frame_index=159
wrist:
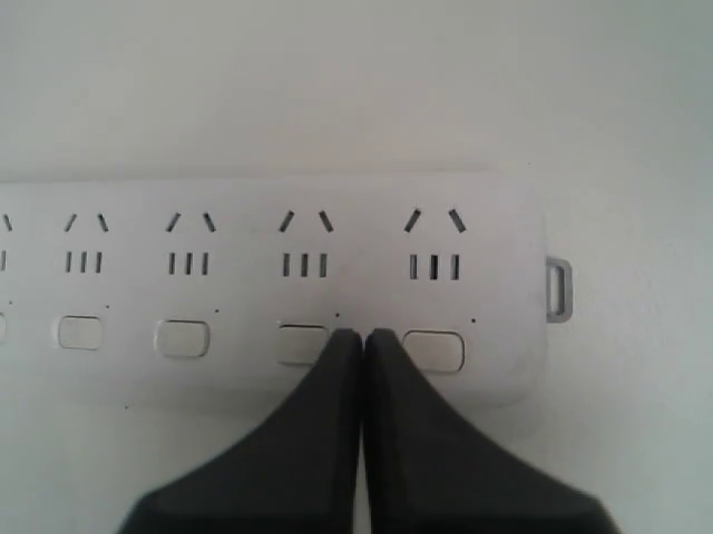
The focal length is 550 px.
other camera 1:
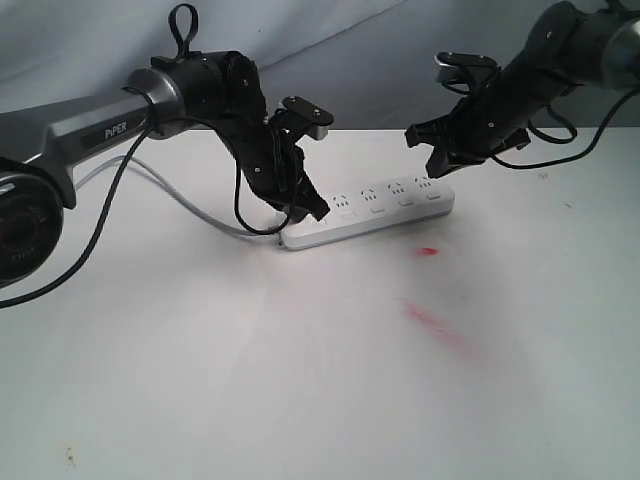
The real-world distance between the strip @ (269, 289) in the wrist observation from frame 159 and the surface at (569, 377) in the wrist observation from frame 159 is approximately ten centimetres.
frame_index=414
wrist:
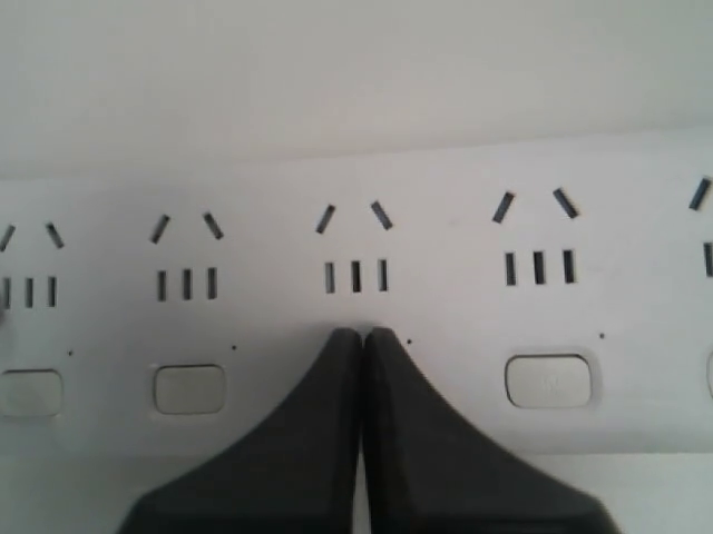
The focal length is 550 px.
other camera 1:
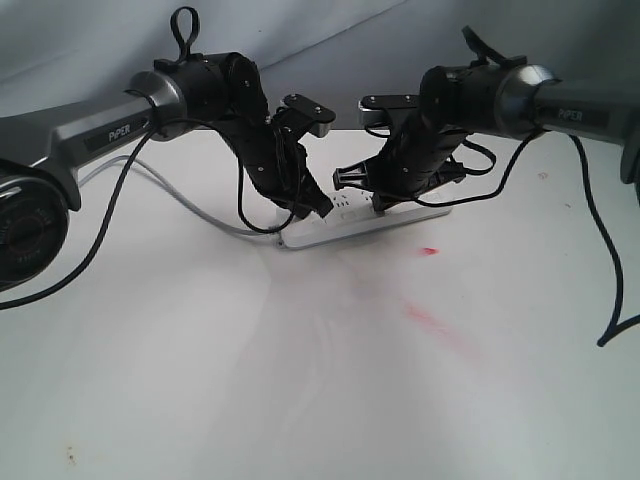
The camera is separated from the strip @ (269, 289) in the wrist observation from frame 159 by seventeen centimetres.
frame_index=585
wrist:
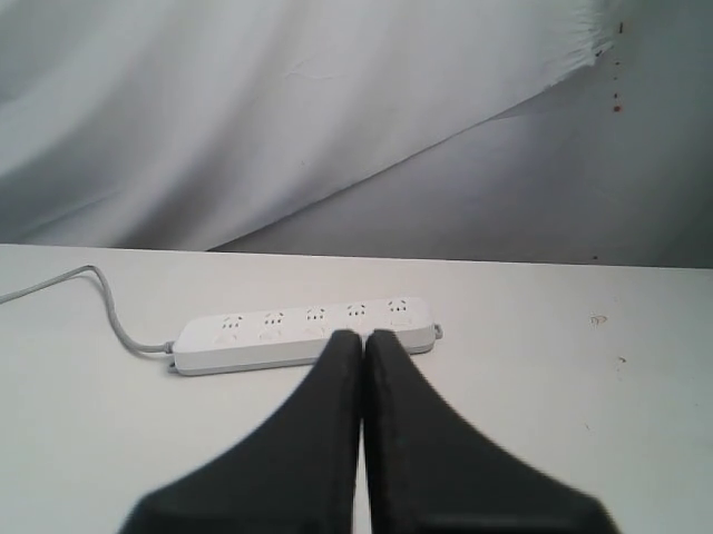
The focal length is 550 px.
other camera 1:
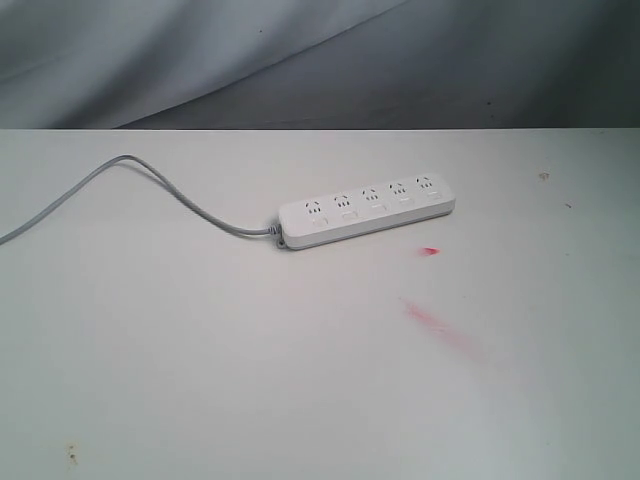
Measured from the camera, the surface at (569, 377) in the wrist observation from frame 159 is eighteen centimetres away.
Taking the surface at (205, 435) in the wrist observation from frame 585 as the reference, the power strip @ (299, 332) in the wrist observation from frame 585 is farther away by eight centimetres.
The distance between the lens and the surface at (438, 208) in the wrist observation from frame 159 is sixteen centimetres.
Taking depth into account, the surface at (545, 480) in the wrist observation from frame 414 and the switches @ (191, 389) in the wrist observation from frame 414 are nine centimetres apart.
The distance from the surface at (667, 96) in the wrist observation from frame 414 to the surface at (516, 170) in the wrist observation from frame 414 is five centimetres.
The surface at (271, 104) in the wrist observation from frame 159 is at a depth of twenty-one centimetres.
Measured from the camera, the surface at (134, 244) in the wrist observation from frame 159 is nineteen centimetres away.
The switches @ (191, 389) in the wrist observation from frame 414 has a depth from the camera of twelve centimetres.
